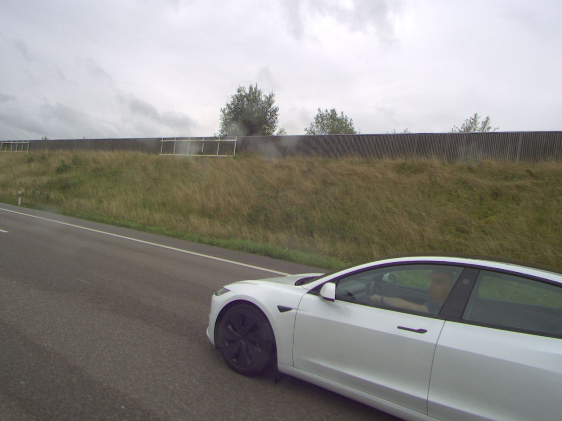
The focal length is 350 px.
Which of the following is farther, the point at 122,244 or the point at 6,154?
the point at 6,154

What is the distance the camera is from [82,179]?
36.1 m

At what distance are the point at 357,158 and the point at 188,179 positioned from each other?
13.7 meters

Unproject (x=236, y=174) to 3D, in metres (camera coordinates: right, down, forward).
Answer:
(-3.42, -2.71, 27.12)

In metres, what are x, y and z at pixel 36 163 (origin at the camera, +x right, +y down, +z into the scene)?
(-31.72, -5.89, 45.67)

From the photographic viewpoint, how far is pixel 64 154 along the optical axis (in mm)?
45902

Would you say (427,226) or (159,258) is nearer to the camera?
(159,258)

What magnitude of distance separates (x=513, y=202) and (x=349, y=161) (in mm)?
10369

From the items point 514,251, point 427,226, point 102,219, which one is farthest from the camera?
point 102,219

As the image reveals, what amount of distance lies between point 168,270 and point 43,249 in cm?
345

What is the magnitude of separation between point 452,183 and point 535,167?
184 inches

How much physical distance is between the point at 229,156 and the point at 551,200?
897 inches

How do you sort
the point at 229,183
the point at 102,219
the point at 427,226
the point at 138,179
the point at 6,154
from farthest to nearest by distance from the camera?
the point at 6,154 → the point at 138,179 → the point at 229,183 → the point at 102,219 → the point at 427,226

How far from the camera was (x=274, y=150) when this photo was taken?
98.8 ft

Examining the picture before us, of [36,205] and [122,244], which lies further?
[36,205]

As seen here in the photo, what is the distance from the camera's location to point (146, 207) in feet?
86.1

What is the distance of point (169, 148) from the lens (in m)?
37.3

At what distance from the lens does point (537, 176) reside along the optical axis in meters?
18.2

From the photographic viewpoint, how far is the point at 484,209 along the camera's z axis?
17.1 metres

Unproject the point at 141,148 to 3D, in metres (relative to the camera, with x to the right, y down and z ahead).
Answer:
(-15.92, -6.77, 40.00)

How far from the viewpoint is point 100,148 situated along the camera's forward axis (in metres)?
44.5

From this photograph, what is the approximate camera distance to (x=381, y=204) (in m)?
19.2

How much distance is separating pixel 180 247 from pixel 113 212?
50.4 feet
